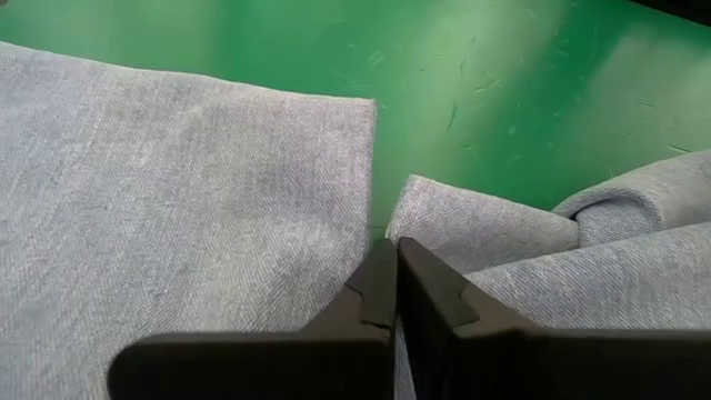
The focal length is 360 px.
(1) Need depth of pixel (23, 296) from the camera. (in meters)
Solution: Pixel (23, 296) sits about 0.109 meters away.
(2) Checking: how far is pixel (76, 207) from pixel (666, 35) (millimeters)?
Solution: Looks like 388 millimeters.
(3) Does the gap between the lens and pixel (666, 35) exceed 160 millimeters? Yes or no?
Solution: yes
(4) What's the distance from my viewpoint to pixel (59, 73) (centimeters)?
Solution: Roughly 15.6 centimeters.
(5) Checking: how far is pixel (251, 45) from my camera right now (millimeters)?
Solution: The camera is 193 millimeters from pixel (251, 45).
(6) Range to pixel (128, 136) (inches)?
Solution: About 5.7 inches from the camera.
